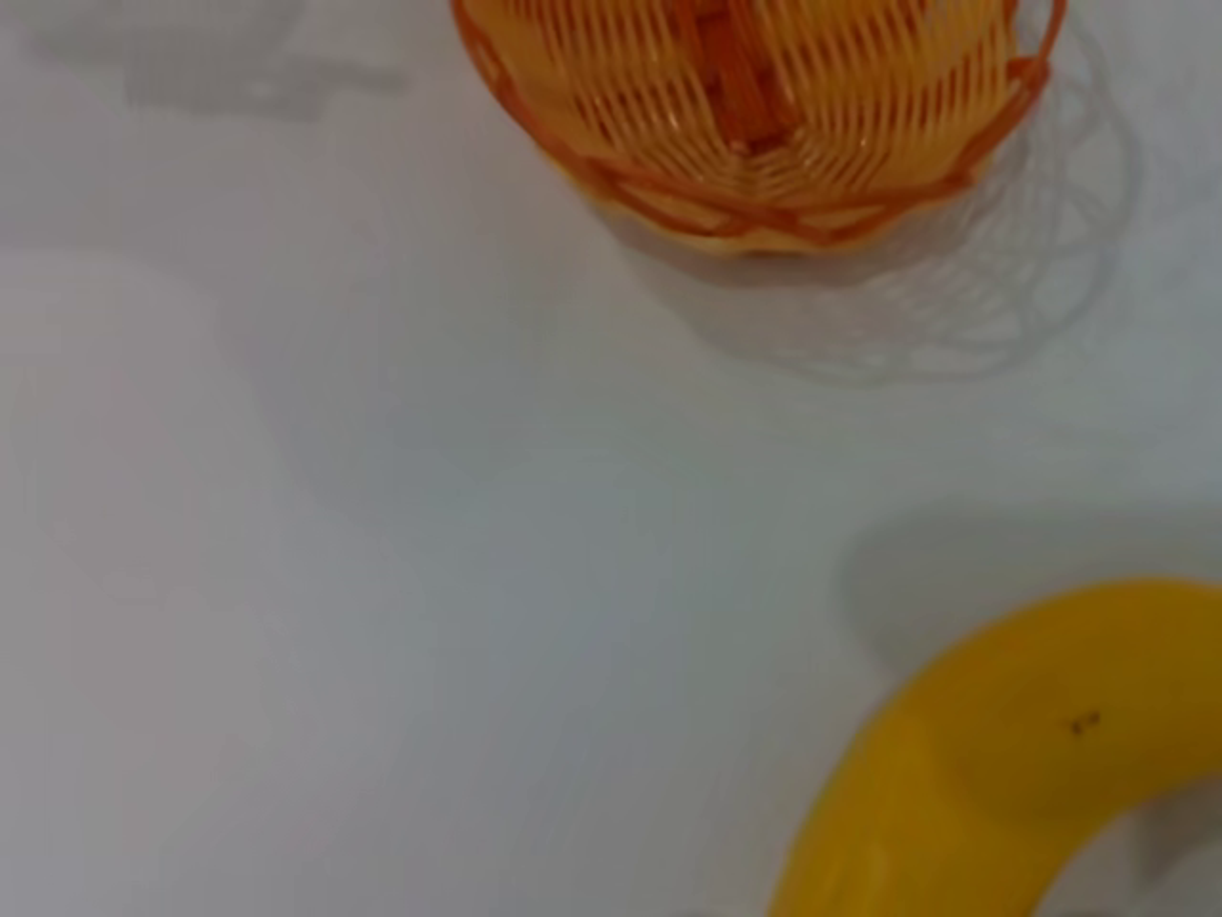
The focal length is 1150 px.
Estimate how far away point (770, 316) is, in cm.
25.3
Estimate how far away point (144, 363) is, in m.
0.268
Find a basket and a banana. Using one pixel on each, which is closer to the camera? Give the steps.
Basket: pixel (764, 96), depth ~ 27.4 cm
Banana: pixel (991, 767), depth ~ 18.9 cm
Comparison: 18.9 < 27.4
Closer: banana
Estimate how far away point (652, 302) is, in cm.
25.8
